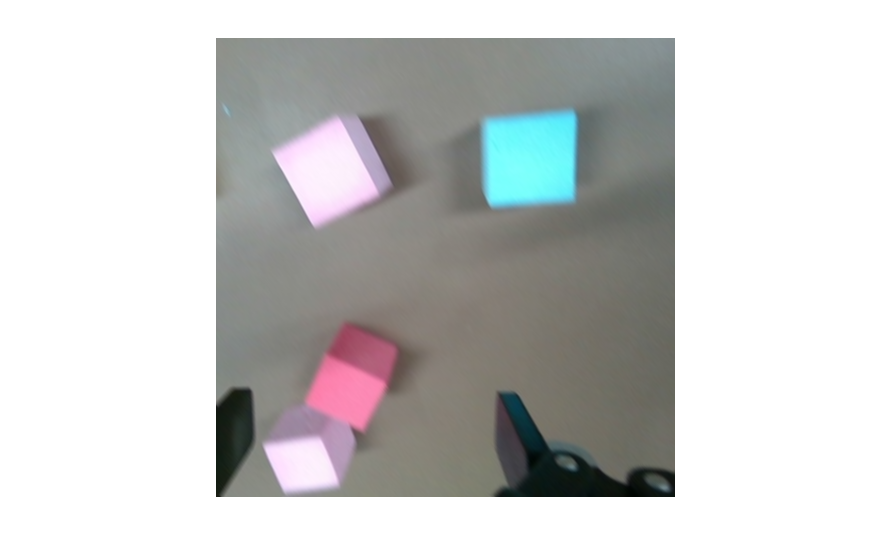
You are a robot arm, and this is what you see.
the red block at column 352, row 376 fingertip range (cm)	20.3
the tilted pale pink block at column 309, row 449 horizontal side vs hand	left
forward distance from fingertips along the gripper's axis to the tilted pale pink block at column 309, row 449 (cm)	21.8
